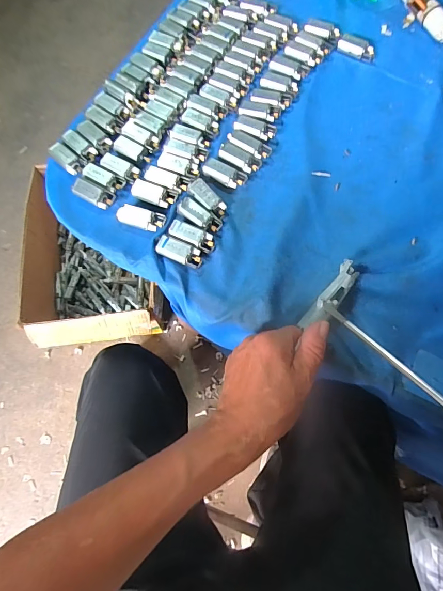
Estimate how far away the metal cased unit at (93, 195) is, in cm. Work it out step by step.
Endpoints: (74, 183), (112, 204)
True span ≈ 4.6 cm
Span in the image = sqrt((112 - 74)^2 + (204 - 183)^2) = 43 px
Focal length ≈ 370 px
Distance from the camera = focal length * true span / span in the image = 370 * 4.6 / 43 = 39.6 cm
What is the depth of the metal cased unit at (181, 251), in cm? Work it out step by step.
Endpoints: (157, 242), (202, 261)
True span ≈ 4.8 cm
Span in the image = sqrt((202 - 157)^2 + (261 - 242)^2) = 49 px
Distance from the camera = focal length * true span / span in the image = 370 * 4.8 / 49 = 36.2 cm
